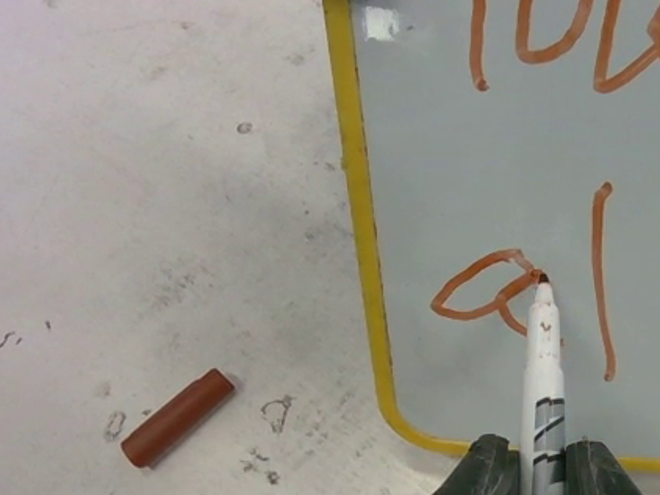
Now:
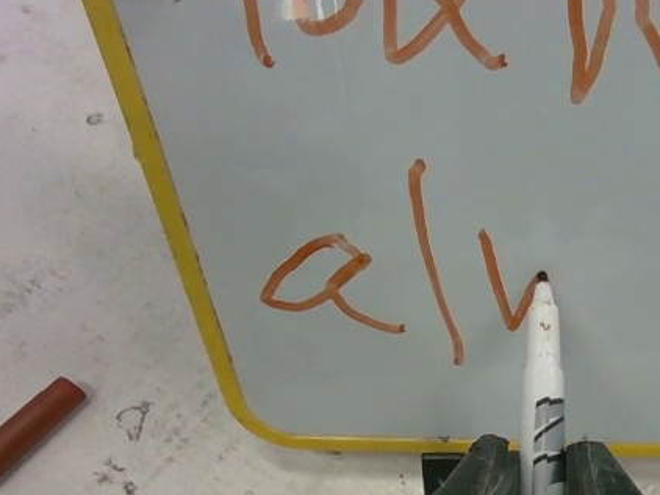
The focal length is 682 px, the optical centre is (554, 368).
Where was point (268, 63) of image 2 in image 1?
[482, 87]
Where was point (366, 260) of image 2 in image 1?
[538, 276]
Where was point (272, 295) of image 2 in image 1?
[443, 303]
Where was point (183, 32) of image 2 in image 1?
[409, 57]
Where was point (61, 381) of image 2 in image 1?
[213, 372]
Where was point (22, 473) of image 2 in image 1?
[175, 457]
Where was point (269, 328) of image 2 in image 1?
[433, 334]
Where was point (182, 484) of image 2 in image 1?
[321, 478]
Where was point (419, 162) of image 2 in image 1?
[607, 185]
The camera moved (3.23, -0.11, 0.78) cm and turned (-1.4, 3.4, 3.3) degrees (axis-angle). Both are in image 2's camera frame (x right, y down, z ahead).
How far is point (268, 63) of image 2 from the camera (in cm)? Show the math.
In image 1: (482, 87)
Lens distortion: small
Corrected for the turn = (482, 87) rotated by (1.4, -3.4, -3.3) degrees = (423, 71)
Parallax in x = 423 − 268 = 155 px
Pixels from centre = 423 − 554 = -131 px
Depth = (focal length × move right − pixels from centre × move ahead) ÷ parallax = (682 × 3.23 − (-131) × 0.78) ÷ 155 = (2202.86 − (-102.18)) ÷ 155 = 2305.04 ÷ 155 = 14.9 cm
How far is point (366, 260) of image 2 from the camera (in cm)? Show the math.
In image 1: (538, 276)
Lens distortion: small
Corrected for the turn = (538, 276) rotated by (1.4, -3.4, -3.3) degrees = (491, 261)
Parallax in x = 491 − 366 = 125 px
Pixels from centre = 491 − 554 = -63 px
Depth = (focal length × move right − pixels from centre × move ahead) ÷ parallax = (682 × 3.23 − (-63) × 0.78) ÷ 125 = (2202.86 − (-49.14)) ÷ 125 = 2252 ÷ 125 = 18.0 cm
